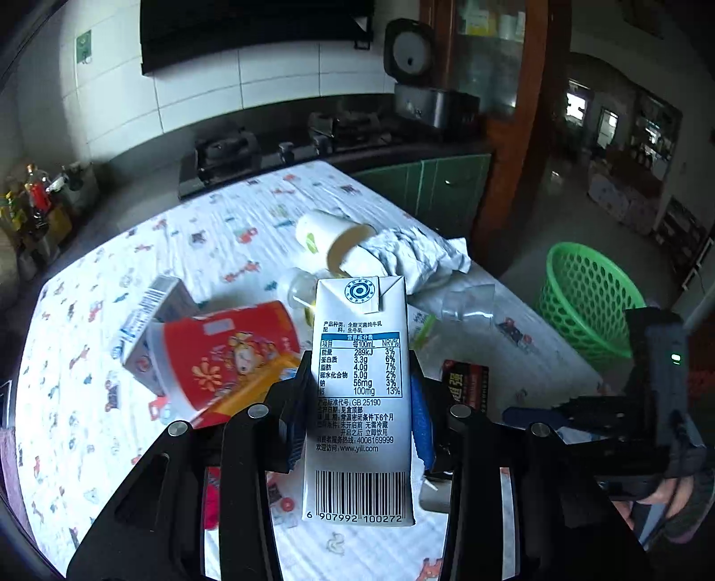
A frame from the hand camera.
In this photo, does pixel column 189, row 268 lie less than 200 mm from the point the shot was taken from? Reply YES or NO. NO
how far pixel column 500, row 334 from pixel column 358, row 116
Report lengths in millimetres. 894 mm or so.
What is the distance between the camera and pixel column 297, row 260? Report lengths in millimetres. Roughly 349 mm from the viewpoint.
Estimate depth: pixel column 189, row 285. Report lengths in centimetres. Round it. Approximately 31 cm.
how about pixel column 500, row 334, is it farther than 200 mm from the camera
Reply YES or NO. YES
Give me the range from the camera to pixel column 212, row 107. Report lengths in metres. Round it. Somewhere near 0.76 m.
